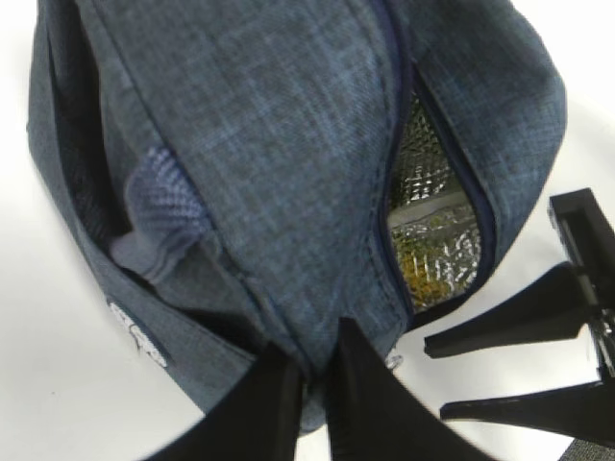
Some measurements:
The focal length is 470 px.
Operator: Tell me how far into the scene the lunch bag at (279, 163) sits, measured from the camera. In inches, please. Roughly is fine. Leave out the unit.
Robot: 4
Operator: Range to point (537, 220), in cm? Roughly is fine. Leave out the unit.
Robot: 35
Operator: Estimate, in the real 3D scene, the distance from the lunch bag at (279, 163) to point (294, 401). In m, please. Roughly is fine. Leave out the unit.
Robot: 0.04
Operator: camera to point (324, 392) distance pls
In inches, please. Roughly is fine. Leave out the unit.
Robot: 4
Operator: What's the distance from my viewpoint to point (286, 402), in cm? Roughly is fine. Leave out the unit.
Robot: 8
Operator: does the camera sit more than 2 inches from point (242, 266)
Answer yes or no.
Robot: Yes.
